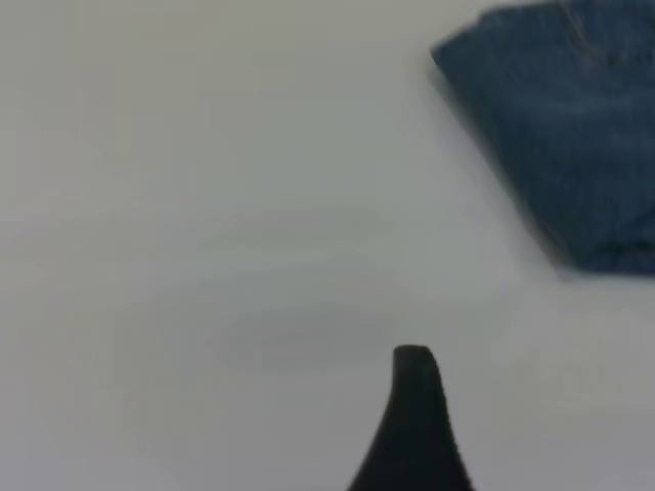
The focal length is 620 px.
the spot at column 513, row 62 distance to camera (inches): 19.7
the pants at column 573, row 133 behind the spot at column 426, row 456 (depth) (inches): 14.8
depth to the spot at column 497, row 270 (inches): 17.8
